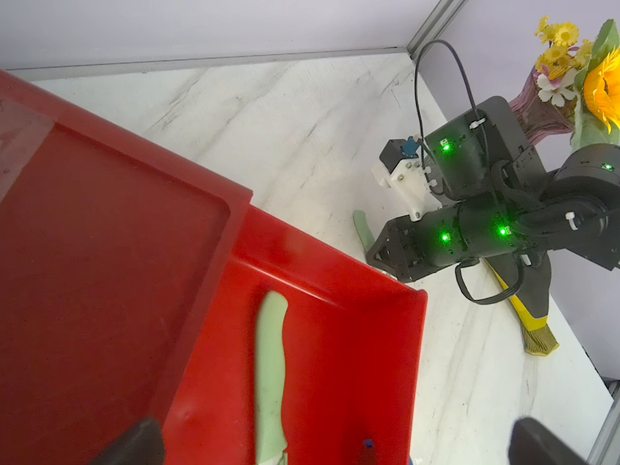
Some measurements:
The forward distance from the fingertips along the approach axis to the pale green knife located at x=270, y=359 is 9.8 centimetres.
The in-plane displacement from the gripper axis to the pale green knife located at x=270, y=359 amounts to 4.3 centimetres left and 7.0 centimetres down.
